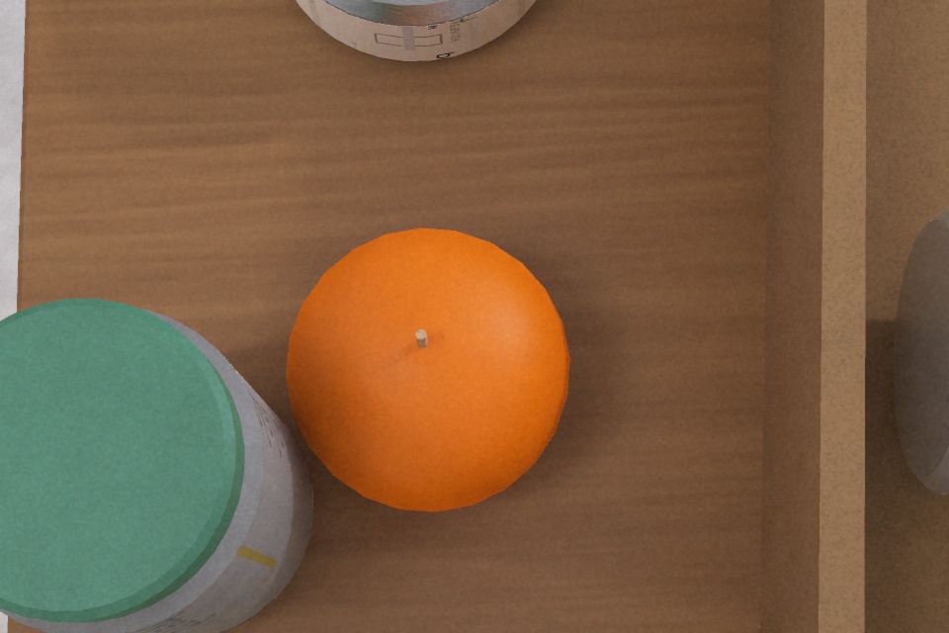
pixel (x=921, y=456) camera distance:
0.383 m
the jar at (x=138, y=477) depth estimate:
0.298 m
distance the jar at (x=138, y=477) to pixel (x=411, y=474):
0.083 m
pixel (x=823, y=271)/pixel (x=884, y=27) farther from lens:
pixel (x=884, y=27)
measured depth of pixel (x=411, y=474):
0.364 m
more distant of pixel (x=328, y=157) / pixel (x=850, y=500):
pixel (x=328, y=157)
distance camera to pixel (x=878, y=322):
0.424 m
